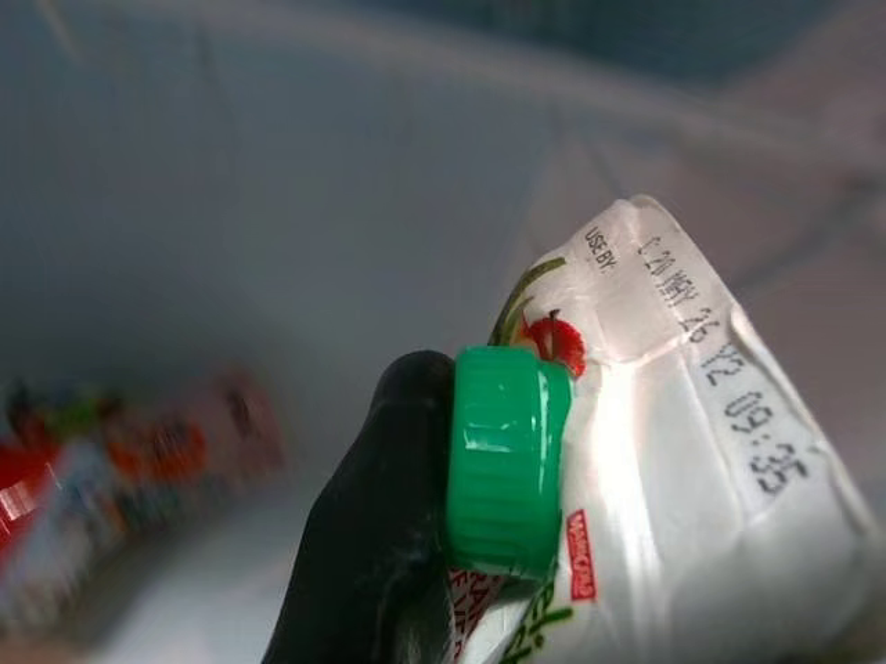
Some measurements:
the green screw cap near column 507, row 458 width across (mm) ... 13
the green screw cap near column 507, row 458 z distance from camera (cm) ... 6.3
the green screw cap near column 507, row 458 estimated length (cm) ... 2.7
